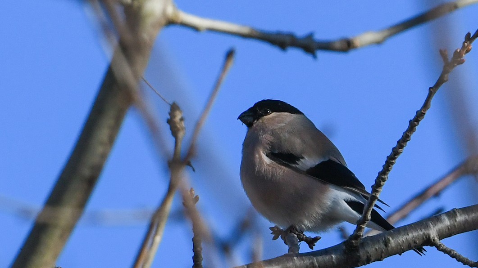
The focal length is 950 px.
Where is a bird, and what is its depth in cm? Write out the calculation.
Position in the image: (299, 173)
Edges: (241, 113), (419, 252)
Size in pixels = sqrt((419 - 241)^2 + (252 - 113)^2) = 226 px
True size ≈ 14.8 cm
Distance = focal length * true size / size in pixels = 950 * 14.8 / 226 = 62.2 cm
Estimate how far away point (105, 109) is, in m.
0.326
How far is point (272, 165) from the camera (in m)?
0.622
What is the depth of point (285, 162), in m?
0.626
